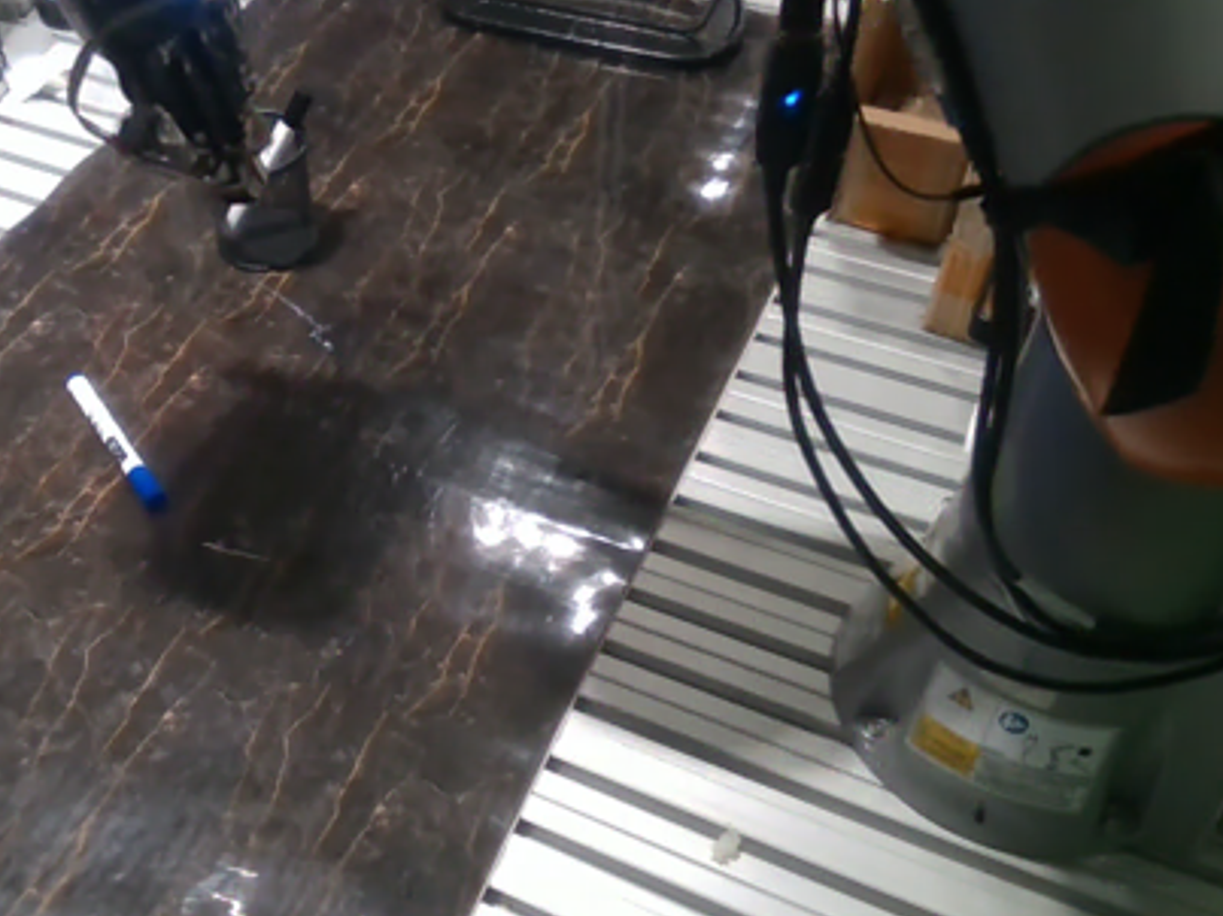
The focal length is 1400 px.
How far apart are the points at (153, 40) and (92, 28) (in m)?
0.031
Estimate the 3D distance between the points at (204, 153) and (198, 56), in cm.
5.3
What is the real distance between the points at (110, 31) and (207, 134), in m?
0.089
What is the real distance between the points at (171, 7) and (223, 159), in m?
0.105
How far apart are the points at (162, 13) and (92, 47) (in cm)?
4.4
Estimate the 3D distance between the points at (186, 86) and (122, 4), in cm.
6.4
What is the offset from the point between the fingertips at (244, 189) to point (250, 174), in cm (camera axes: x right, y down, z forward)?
0.4, -0.8, -0.5
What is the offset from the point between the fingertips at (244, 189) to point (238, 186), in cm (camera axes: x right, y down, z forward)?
-0.1, 0.2, -1.8
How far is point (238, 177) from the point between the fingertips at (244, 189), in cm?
2.5
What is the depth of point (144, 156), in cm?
76.1
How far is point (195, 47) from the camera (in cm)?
77.3
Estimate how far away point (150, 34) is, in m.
0.724
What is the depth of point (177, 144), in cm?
76.6
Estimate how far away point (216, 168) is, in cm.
81.1
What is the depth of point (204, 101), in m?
0.779
